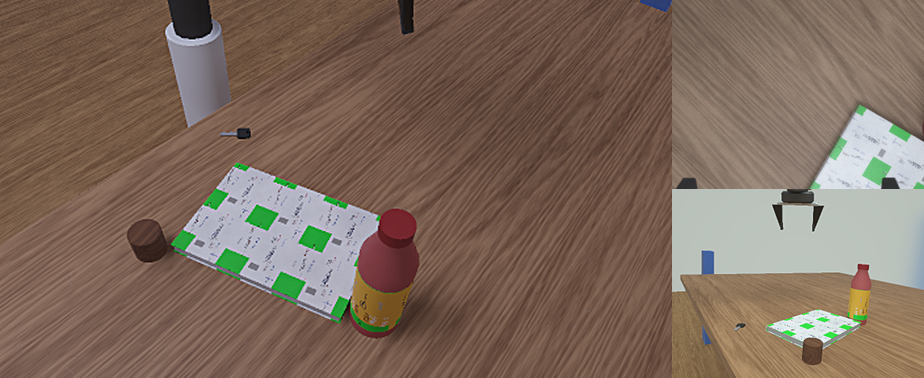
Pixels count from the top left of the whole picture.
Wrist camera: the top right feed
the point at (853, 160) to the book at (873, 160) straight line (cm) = 3
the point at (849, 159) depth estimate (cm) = 36
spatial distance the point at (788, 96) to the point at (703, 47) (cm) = 13
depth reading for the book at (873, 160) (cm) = 36
